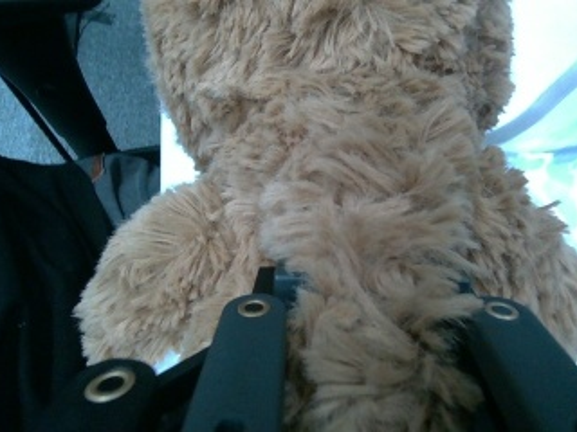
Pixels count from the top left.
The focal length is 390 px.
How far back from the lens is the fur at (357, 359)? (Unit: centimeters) 7.0 centimeters
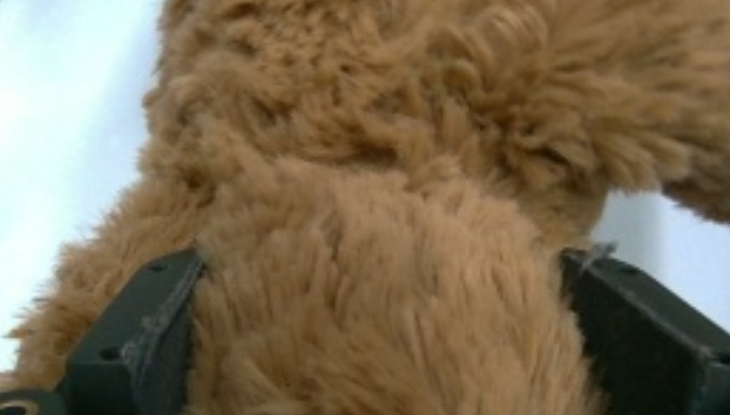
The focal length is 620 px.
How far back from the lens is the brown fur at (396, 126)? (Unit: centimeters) 10.8 centimeters
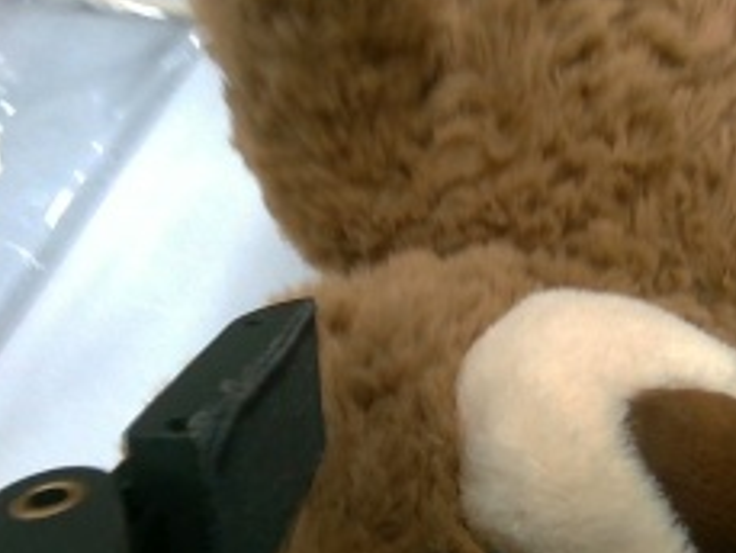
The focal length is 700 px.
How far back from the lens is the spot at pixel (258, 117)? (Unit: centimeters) 16.6 centimeters
